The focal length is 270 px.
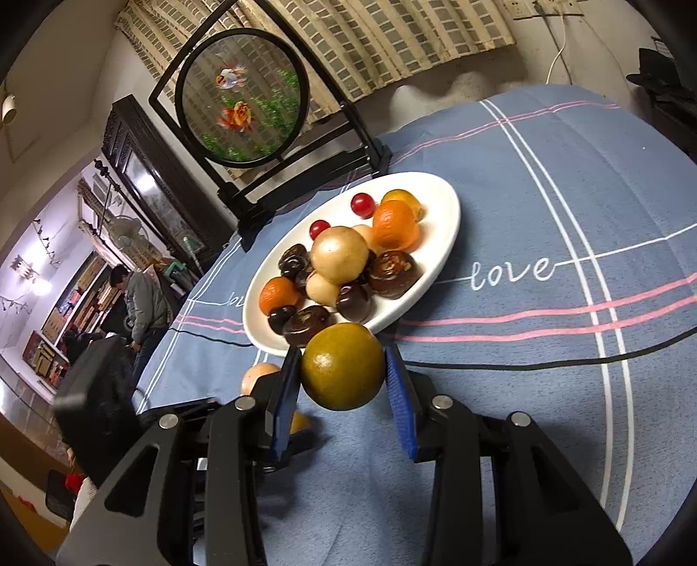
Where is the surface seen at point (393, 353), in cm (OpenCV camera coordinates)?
(2.1, 3.1, 11.6)

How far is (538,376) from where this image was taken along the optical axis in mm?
109

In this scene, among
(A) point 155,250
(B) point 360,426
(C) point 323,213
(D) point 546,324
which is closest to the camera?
(D) point 546,324

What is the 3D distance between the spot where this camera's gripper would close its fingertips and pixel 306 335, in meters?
0.09

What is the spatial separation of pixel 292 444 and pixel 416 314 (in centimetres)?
12.9

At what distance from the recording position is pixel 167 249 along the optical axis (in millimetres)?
1758

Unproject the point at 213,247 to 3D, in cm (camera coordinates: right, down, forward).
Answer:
(-83.8, -23.1, 154.6)

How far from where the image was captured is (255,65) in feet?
1.08

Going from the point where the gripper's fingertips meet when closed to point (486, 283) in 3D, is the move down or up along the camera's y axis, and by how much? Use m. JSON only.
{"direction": "up", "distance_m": 0.037}

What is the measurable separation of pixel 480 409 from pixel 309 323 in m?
0.14

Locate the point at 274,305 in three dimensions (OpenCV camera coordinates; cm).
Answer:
(-7.0, 2.1, 25.9)

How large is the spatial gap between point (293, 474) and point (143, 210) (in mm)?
2126

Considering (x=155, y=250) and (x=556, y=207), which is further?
(x=155, y=250)

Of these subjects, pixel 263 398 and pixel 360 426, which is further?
pixel 360 426

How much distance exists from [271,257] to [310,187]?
0.22 m

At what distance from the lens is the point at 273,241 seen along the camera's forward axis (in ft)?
1.57

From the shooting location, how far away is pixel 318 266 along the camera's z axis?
0.687 ft

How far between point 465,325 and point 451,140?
317 millimetres

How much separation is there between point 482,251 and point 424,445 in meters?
0.17

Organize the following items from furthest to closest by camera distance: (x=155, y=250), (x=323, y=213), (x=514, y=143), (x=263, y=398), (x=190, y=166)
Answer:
(x=155, y=250) > (x=190, y=166) > (x=323, y=213) > (x=514, y=143) > (x=263, y=398)

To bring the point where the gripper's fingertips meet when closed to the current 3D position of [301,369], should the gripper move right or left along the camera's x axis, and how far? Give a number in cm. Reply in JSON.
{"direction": "left", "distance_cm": 2.0}

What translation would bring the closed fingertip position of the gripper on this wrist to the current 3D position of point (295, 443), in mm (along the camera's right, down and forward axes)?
(-33, 65, 19)

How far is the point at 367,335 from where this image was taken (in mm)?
116

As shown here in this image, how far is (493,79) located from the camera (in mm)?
640

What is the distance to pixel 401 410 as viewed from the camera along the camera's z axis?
3.25 inches

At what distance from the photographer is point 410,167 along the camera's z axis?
0.37 metres

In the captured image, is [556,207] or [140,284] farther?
[140,284]
